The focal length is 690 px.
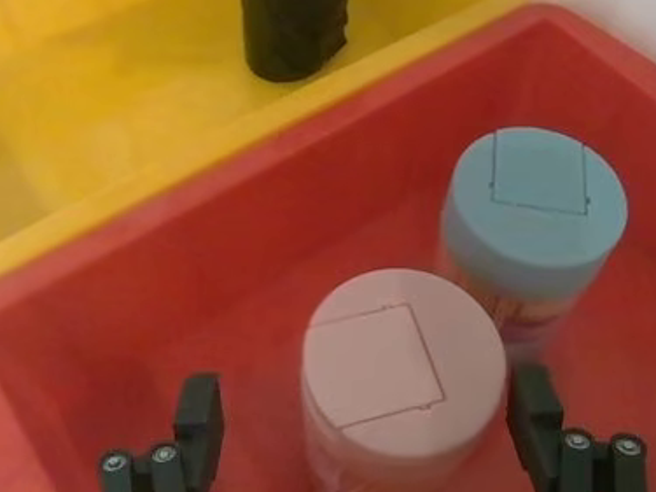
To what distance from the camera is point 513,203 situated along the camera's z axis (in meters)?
0.192

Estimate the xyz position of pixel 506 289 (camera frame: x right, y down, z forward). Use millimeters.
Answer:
(51, 12, 196)

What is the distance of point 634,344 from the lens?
0.258 meters

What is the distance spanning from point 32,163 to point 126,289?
0.396 feet

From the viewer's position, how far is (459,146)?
0.283 m

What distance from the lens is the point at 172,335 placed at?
0.249 metres

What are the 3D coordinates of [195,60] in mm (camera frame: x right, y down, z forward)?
(-65, -91, 338)

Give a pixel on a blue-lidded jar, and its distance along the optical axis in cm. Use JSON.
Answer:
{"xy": [534, 195], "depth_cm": 19.3}

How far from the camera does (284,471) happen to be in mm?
232

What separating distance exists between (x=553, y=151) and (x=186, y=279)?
0.123 metres

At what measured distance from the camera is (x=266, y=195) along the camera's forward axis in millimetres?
225

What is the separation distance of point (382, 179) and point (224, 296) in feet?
0.242

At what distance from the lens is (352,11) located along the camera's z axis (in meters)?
0.342

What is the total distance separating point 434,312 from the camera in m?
0.172

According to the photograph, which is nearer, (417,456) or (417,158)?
(417,456)

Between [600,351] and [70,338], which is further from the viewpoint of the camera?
[600,351]

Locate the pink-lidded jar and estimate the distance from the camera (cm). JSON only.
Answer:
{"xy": [399, 380], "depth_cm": 17.0}

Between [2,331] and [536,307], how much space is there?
15.2 cm
